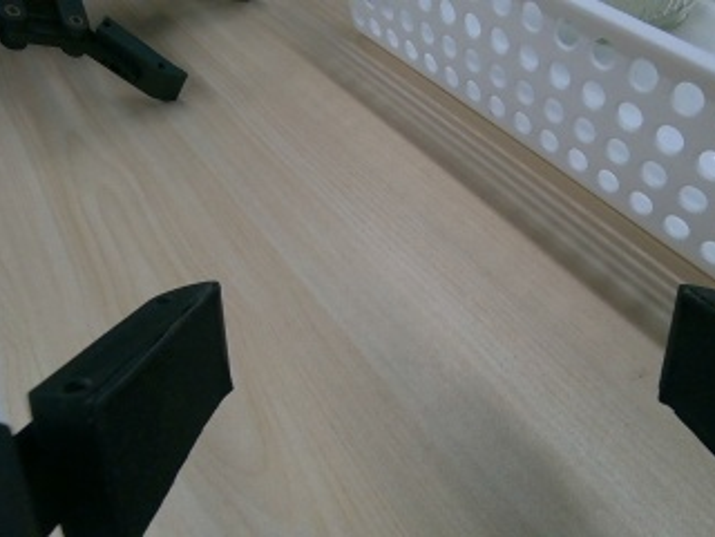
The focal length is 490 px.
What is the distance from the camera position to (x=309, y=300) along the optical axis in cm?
18.2

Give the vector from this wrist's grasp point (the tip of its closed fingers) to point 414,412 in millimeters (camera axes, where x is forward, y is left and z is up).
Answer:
(42, 0, -39)

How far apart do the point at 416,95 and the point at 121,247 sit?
5.84 inches

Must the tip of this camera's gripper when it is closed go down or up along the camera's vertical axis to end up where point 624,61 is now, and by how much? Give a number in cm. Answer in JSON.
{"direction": "up", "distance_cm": 6.5}

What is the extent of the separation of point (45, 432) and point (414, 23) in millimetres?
205

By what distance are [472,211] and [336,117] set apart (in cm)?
8.6

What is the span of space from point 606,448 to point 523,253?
7.1cm

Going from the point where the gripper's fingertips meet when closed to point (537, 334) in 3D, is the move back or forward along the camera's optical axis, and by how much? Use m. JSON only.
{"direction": "forward", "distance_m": 0.048}

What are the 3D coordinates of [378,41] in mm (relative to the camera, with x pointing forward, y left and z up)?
(247, -11, 116)

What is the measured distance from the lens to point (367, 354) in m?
0.17

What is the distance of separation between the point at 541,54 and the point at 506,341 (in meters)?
0.10

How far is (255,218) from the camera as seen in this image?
0.21 metres

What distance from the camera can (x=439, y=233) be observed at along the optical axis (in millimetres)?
187

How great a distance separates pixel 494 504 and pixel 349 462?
0.146ft

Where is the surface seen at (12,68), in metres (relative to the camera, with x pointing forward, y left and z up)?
(0.300, 0.201, 0.117)

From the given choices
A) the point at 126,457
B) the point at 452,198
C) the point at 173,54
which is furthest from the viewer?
the point at 173,54

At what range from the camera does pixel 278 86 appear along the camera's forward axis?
0.25m

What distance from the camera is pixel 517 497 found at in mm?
135

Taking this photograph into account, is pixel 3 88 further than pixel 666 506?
Yes

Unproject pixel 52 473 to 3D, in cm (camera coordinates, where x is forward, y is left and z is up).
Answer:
(6.2, 3.7, -2.5)

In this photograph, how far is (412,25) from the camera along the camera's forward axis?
0.21 metres

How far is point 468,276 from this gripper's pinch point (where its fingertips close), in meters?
0.07

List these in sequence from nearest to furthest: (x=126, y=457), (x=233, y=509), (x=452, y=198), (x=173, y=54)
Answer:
1. (x=126, y=457)
2. (x=233, y=509)
3. (x=452, y=198)
4. (x=173, y=54)

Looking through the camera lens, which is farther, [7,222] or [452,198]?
[7,222]

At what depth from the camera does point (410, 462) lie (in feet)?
0.48

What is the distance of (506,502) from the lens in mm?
135

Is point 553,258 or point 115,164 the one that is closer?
point 553,258
